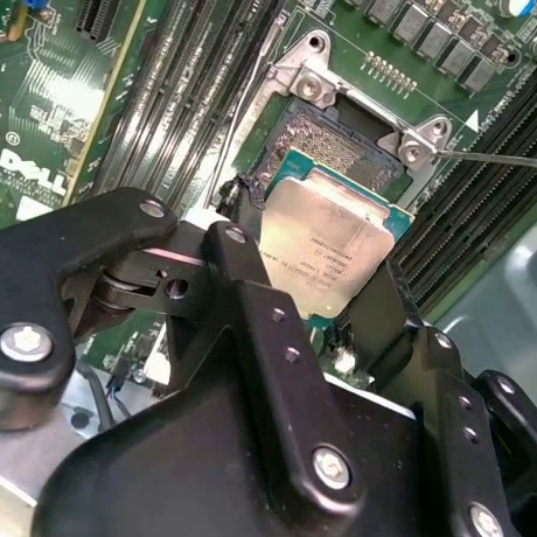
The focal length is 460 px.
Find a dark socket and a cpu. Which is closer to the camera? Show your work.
Dark socket: pixel (311, 133), depth ≈ 17.4 cm
Cpu: pixel (330, 248), depth ≈ 14.9 cm
Depths: 14.9 < 17.4
Closer to the camera: cpu
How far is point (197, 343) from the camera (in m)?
0.102
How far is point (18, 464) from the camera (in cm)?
5.8
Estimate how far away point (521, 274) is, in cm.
19.9
